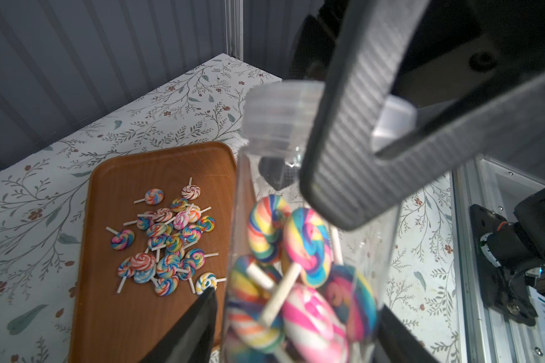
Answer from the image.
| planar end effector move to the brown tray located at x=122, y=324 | 0.19 metres left, then 0.15 metres down |
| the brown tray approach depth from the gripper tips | 0.08 metres |
